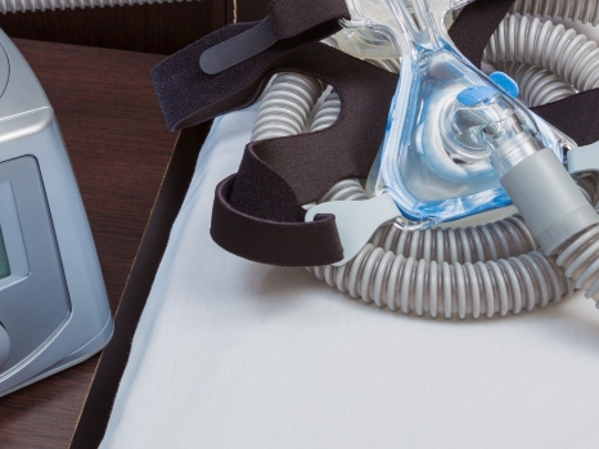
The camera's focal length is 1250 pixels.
Question: Is the swivel tube connector @ (522,167) more than 2 inches wide, edge to edge? (yes/no)
Answer: No

Question: Please tell me how long the swivel tube connector @ (522,167) is.
Answer: 3.5 inches

Question: Range to the clear plastic mask shell?
Answer: 27.5 inches

Question: Please report the distance between the lens and the swivel tube connector @ (522,167).
Answer: 24.0 inches

